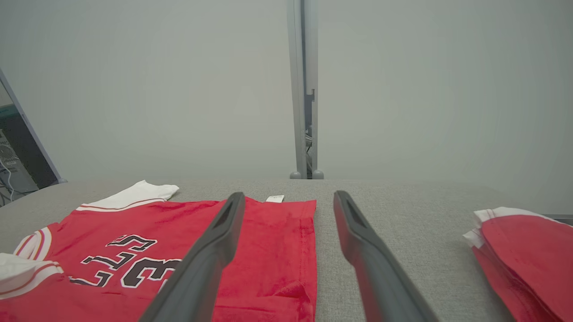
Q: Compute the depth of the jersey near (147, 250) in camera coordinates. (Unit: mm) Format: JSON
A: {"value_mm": 280}
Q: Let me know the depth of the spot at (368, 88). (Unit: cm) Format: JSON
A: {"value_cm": 62.1}
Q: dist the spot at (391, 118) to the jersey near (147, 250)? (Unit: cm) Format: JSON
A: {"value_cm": 66.8}
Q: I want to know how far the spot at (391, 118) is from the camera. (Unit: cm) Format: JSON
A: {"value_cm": 64.7}
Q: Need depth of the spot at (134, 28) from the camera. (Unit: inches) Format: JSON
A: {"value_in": 24.3}
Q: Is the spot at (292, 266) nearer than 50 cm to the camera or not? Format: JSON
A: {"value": true}
